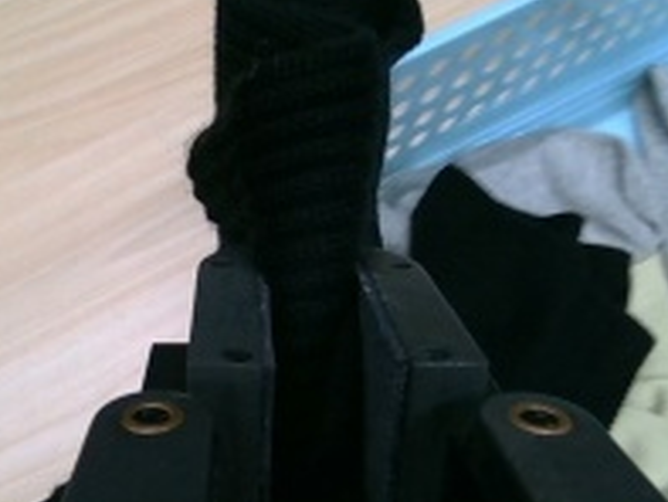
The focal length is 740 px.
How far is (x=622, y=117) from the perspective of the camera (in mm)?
370

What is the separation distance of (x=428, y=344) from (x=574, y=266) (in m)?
0.217

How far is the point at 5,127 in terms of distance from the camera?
349 mm

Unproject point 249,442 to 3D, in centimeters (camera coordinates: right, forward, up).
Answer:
(-1.0, 8.5, -2.3)

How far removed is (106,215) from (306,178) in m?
0.245

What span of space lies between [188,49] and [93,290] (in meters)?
0.135

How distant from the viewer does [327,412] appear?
0.109m

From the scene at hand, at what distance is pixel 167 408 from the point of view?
0.076m

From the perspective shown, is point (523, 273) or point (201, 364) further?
point (523, 273)

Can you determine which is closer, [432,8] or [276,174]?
[276,174]

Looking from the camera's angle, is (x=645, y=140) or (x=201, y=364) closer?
(x=201, y=364)

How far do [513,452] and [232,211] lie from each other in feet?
0.224

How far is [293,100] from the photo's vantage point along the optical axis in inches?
4.03

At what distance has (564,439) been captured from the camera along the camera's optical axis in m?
0.075

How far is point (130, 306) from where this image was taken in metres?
0.317

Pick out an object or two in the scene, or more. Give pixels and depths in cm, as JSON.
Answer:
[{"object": "black sock", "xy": [303, 106], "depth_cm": 10.3}, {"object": "basket", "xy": [554, 69], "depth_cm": 35.1}]

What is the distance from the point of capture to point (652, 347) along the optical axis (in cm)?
30.4

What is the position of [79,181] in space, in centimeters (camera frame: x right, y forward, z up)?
(-12.0, 34.0, 3.3)
